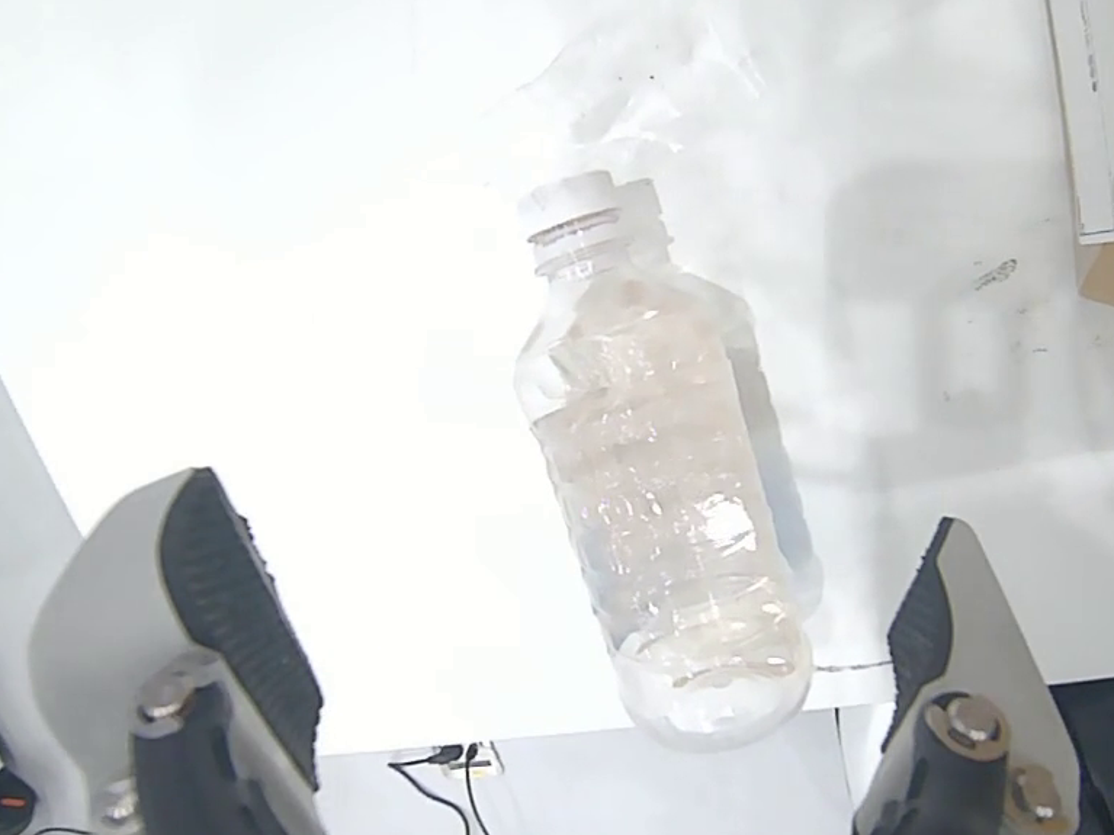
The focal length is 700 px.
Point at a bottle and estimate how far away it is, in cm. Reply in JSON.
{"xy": [629, 401], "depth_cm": 20.4}
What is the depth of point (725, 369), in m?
0.211
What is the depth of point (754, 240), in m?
0.225
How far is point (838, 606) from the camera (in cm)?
26.0
